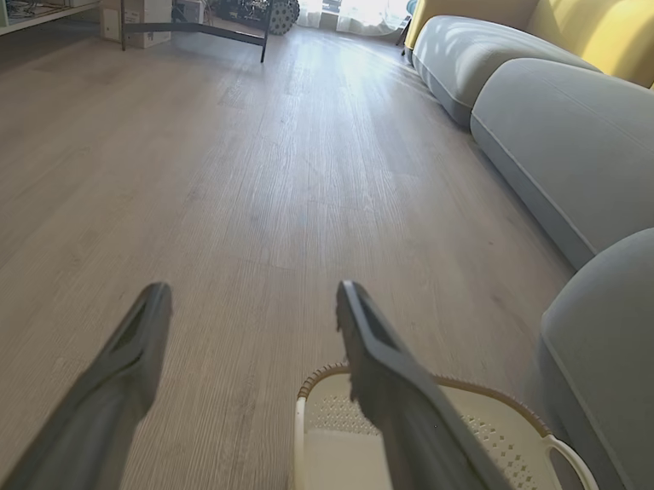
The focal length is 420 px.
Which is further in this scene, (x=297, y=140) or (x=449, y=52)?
(x=449, y=52)

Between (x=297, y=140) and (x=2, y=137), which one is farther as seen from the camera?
(x=297, y=140)

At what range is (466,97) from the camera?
1866 mm

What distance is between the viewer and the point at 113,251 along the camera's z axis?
0.792 m

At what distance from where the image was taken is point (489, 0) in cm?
266.8

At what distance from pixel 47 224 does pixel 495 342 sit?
949 mm

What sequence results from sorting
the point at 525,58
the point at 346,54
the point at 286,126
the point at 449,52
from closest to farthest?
the point at 286,126, the point at 525,58, the point at 449,52, the point at 346,54

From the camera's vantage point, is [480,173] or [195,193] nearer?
[195,193]

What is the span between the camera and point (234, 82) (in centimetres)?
187.6

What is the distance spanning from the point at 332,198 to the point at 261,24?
8.158ft

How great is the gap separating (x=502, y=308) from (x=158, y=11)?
213.0 centimetres

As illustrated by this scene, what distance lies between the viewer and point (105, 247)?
0.799 meters

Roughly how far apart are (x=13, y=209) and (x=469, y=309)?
1.010m

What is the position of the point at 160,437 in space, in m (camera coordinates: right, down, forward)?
(-0.222, 0.259, 0.528)

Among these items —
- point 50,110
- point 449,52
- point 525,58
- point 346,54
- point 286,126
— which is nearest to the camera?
point 50,110

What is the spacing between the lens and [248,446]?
55.5 centimetres

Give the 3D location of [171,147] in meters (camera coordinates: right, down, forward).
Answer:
(-0.474, -0.301, 1.218)

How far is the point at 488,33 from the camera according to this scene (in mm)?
2045

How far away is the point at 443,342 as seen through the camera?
825 millimetres

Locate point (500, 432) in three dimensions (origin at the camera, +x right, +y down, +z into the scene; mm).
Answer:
(215, 236, 554)

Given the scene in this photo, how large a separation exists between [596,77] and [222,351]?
1470mm

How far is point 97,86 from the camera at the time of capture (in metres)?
1.490

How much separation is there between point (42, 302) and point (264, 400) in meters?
0.417
